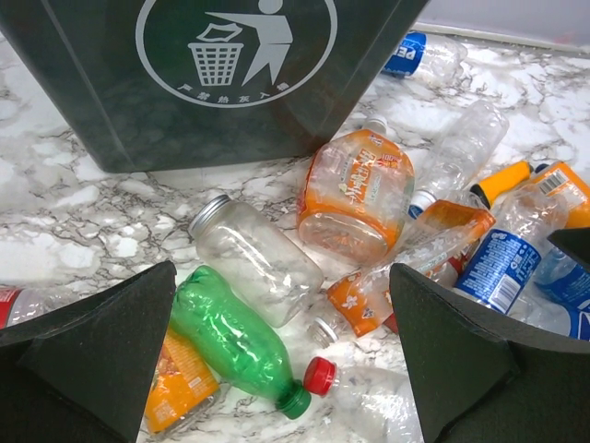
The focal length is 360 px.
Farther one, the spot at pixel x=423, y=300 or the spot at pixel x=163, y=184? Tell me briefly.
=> Looks like the spot at pixel x=163, y=184.
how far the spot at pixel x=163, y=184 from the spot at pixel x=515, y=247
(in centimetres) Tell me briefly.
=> Straight line: 37.4 centimetres.
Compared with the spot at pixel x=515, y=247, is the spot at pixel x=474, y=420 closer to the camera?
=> yep
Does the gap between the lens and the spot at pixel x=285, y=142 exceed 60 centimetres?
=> nope
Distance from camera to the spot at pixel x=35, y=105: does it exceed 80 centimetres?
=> nope
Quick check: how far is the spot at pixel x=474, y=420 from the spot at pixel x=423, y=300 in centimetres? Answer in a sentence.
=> I get 3.7 centimetres.
